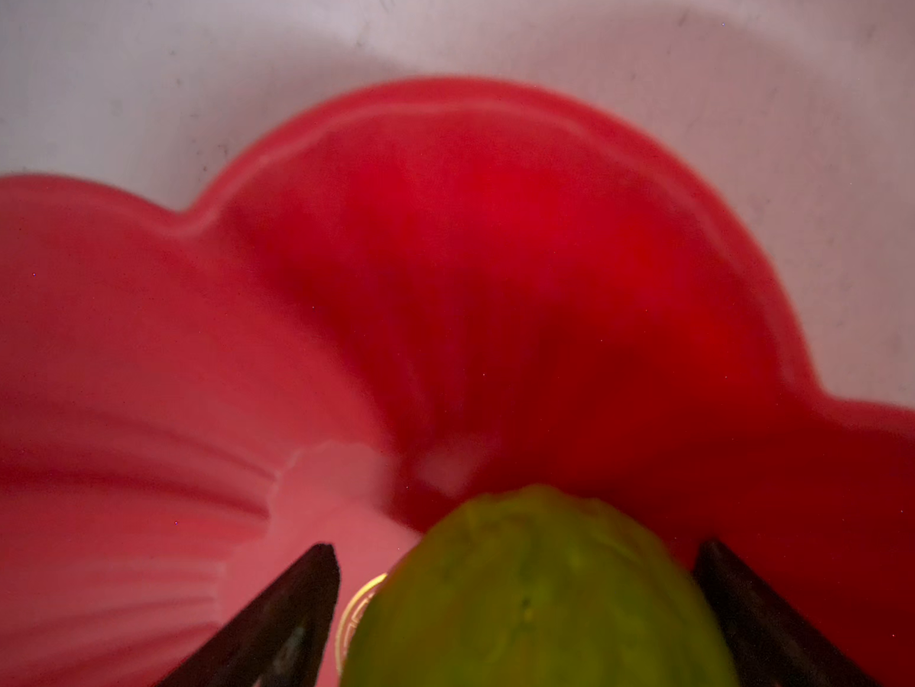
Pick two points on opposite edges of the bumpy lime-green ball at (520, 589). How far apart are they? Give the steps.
Physical size ≈ 6.2 cm
Endpoints: (379, 589), (698, 589)
Apparent size = 698 − 379 = 319 px
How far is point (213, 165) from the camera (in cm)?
10.5
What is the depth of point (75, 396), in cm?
8.0
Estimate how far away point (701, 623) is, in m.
0.072
